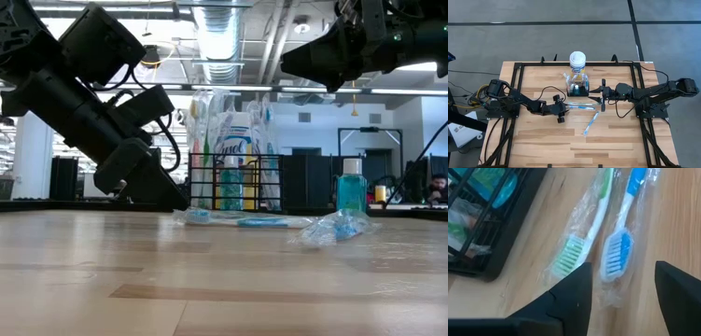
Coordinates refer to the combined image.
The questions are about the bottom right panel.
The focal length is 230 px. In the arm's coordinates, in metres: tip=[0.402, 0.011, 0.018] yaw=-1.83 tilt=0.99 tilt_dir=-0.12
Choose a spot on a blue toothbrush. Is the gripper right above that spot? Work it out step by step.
Blue toothbrush: at (618, 251)
Spot straight below the gripper: (632, 285)
Offset right in the picture: about -0.006 m
Offset up in the picture: about 0.019 m
Picture right, in the arm's axes = (cos(yaw), sin(yaw)) = (cos(-1.83), sin(-1.83)) = (-0.256, -0.967)
Picture up, in the arm's axes = (-sin(yaw), cos(yaw)) = (0.967, -0.256)
Move = offset right * picture right + offset up * picture up = -0.006 * (-0.256, -0.967) + 0.019 * (0.967, -0.256) = (0.020, 0.001) m
Target = tip + move = (0.402, 0.011) + (0.020, 0.001) = (0.422, 0.012) m
Distance to move = sqrt(0.020^2 + 0.001^2) = 0.02002 m
Lined up (within 0.02 m)? 0.02002 >= 0.02, so no
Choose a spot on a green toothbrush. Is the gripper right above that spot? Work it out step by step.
Green toothbrush: at (601, 210)
Spot straight below the gripper: (632, 285)
Offset right in the picture: about -0.017 m
Offset up in the picture: about 0.052 m
Picture right, in the arm's axes = (cos(yaw), sin(yaw)) = (cos(-1.83), sin(-1.83)) = (-0.256, -0.967)
Picture up, in the arm's axes = (-sin(yaw), cos(yaw)) = (0.967, -0.256)
Move = offset right * picture right + offset up * picture up = -0.017 * (-0.256, -0.967) + 0.052 * (0.967, -0.256) = (0.055, 0.003) m
Target = tip + move = (0.402, 0.011) + (0.055, 0.003) = (0.457, 0.014) m
Distance to move = sqrt(0.055^2 + 0.003^2) = 0.055 m
Lined up (within 0.02 m)? 0.055 >= 0.02, so no
